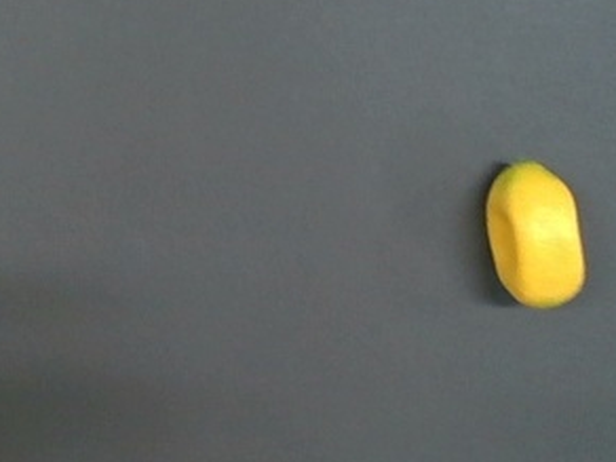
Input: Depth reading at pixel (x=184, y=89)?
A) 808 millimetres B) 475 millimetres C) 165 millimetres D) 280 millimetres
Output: B)
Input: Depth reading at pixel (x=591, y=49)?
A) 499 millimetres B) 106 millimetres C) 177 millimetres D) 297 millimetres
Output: A)
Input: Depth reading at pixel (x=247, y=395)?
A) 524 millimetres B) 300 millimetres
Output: A)
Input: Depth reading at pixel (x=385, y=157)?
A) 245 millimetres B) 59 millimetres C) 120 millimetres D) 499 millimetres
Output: D)
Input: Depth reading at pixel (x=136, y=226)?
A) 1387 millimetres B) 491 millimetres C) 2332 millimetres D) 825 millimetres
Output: B)
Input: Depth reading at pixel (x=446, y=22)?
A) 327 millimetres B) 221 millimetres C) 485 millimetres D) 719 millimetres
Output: C)
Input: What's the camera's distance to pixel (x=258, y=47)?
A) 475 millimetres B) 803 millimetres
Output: A)
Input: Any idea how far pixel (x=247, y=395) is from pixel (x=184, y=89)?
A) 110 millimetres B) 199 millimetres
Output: B)
